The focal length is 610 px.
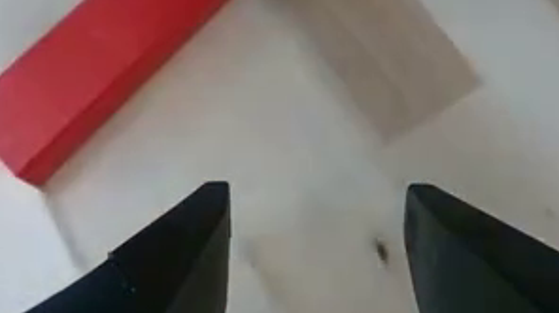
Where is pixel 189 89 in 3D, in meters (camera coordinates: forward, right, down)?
(0.192, -0.028, -0.021)

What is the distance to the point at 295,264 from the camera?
0.176 m

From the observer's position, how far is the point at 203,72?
0.634ft

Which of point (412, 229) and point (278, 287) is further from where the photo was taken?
point (278, 287)

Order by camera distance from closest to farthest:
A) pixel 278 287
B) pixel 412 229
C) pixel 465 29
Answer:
pixel 412 229
pixel 278 287
pixel 465 29

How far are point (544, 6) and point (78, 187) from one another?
0.158m

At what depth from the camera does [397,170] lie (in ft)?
0.599

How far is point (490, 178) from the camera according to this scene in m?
0.181

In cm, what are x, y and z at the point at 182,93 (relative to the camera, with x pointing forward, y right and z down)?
(19.1, -3.1, -2.0)

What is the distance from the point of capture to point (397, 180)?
18.2cm

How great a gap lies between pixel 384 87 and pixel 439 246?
107 millimetres

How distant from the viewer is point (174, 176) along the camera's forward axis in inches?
7.25

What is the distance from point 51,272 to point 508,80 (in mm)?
148

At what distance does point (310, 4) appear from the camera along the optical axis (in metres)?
0.199

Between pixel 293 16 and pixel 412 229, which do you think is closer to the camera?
pixel 412 229

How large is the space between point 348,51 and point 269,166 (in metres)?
0.045

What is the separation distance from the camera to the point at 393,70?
19.2 centimetres

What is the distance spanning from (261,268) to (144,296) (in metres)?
0.113

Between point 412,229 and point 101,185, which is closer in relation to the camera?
point 412,229

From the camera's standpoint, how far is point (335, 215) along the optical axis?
0.589ft

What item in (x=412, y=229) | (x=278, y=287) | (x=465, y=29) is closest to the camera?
(x=412, y=229)

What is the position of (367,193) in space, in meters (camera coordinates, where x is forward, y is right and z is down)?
(0.181, 0.025, 0.010)
